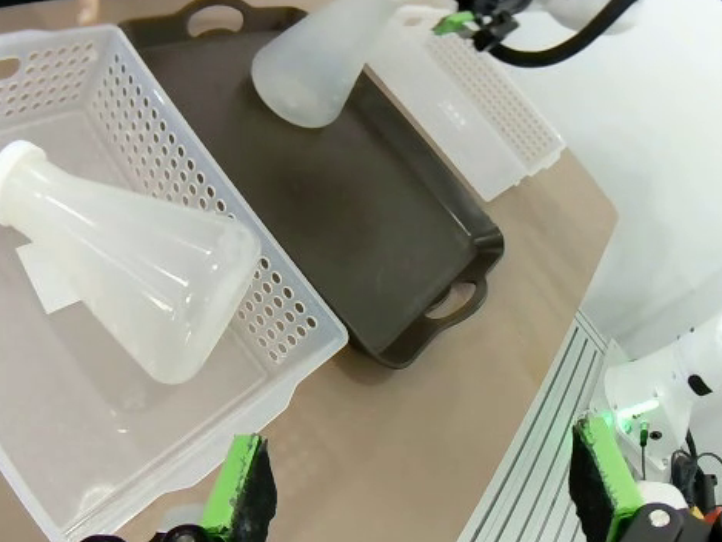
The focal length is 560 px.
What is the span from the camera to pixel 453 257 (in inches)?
22.84

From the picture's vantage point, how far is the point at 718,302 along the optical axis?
1487 millimetres

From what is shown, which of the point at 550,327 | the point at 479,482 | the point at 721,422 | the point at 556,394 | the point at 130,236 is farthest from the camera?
the point at 721,422

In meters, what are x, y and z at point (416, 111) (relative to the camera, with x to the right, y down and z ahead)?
(0.070, -0.206, 0.697)

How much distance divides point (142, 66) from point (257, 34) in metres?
0.27

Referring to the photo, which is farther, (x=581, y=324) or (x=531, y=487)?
(x=581, y=324)

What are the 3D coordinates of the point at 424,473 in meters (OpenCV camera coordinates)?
(0.047, 0.156, 0.410)

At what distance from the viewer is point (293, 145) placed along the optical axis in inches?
20.59

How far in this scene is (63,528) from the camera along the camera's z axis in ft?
0.81

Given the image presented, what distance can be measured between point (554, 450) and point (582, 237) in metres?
0.34

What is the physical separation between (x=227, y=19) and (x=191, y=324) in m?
0.42

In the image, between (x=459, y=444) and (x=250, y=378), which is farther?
(x=459, y=444)

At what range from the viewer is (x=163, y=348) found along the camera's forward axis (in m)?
0.28

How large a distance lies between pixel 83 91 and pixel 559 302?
58.7cm

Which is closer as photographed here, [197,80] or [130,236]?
[130,236]

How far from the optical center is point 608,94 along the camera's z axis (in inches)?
58.22

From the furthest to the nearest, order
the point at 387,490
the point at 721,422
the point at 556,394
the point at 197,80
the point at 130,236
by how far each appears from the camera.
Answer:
the point at 721,422, the point at 556,394, the point at 197,80, the point at 387,490, the point at 130,236

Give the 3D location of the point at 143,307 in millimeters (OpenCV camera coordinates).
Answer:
(-115, 19, 281)

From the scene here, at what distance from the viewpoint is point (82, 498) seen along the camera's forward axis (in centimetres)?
26.2

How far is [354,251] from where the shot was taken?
497 millimetres

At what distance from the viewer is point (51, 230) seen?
28.2 centimetres

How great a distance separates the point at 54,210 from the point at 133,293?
0.07 metres

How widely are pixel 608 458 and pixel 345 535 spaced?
0.27 meters
